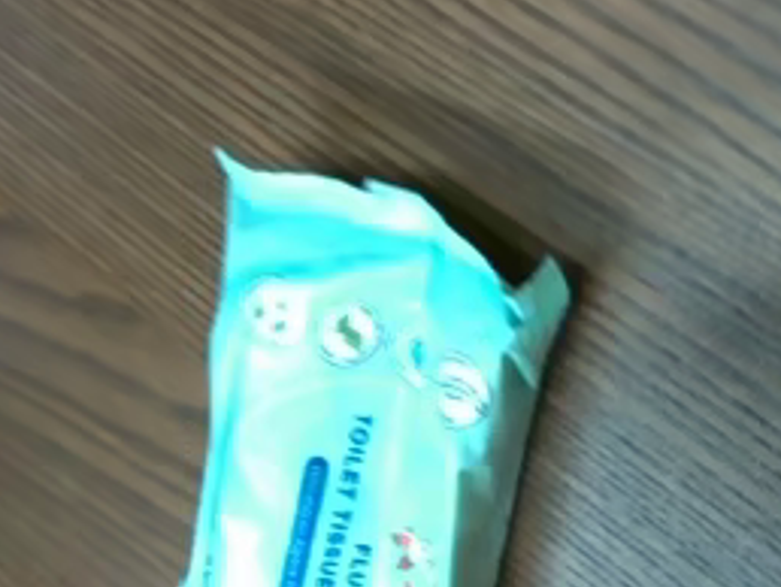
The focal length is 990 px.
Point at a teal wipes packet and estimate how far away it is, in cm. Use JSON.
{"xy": [379, 349], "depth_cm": 19.0}
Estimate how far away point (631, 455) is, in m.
0.20
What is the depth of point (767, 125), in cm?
17.1
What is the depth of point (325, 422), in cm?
19.5
